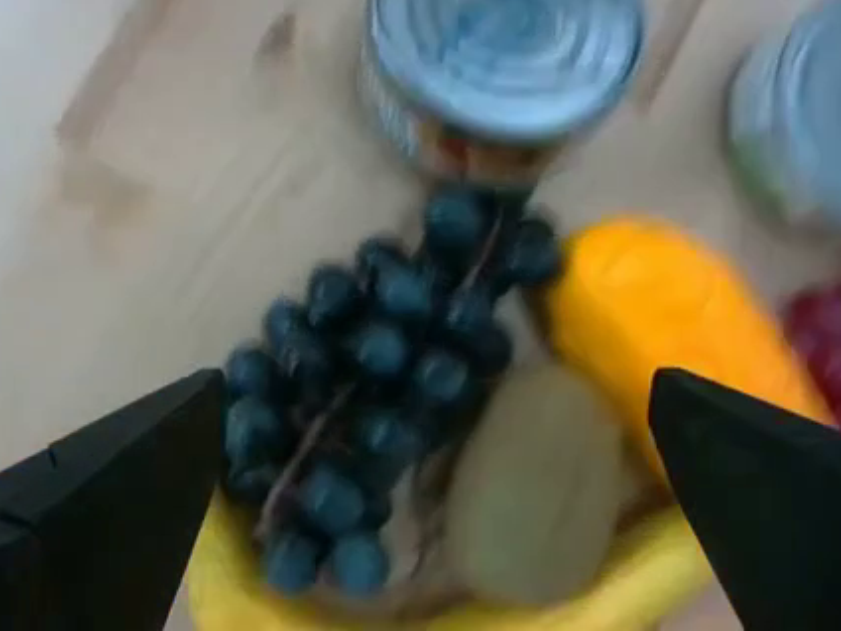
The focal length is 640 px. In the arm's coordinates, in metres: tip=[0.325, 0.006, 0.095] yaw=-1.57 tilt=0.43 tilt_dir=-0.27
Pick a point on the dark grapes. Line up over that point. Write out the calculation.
Dark grapes: at (379, 383)
Going straight down, the gripper lands at: (392, 365)
Offset right in the picture ≈ -0.003 m
Offset up in the picture ≈ -0.005 m
Picture right, in the arm's axes = (cos(yaw), sin(yaw)) = (cos(-1.57), sin(-1.57)) = (0.001, -1.000)
Picture up, in the arm's axes = (-sin(yaw), cos(yaw)) = (1.000, 0.001)
Move = offset right × picture right + offset up × picture up = -0.003 × (0.001, -1.000) + (-0.005) × (1.000, 0.001) = (-0.005, 0.003) m
Goal = tip + move = (0.325, 0.006) + (-0.005, 0.003) = (0.320, 0.009) m
Distance to move = √((-0.005)² + 0.003²) = 0.006 m
Lined up before moving (within 0.02 m)? 0.006 < 0.02, so yes
